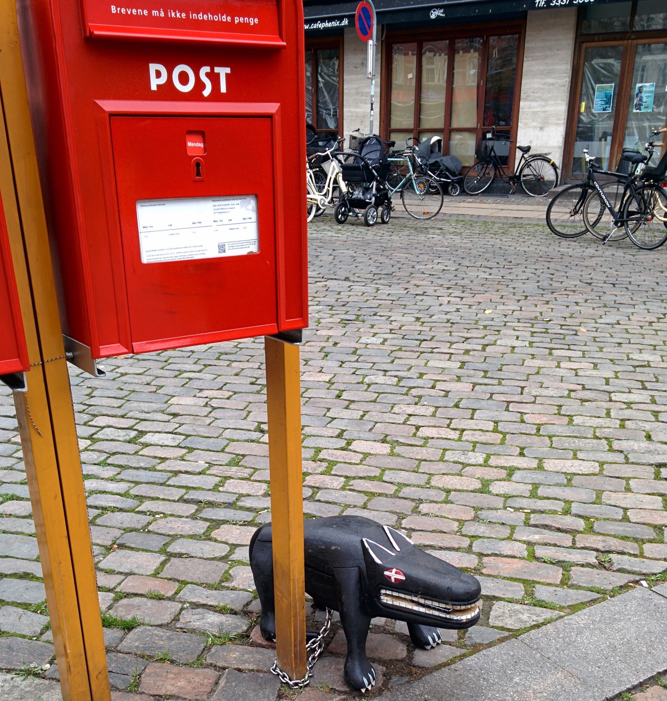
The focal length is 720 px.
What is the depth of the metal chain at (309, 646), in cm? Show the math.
Edge pixels: (333, 611), (272, 673)
Real size ≈ 29.5 cm
Size in the image = √((333 - 272)² + (673 - 611)²) = 87 px
Depth = focal length × real size / size in the image = 720 × 29.5 / 87 = 244.1 cm
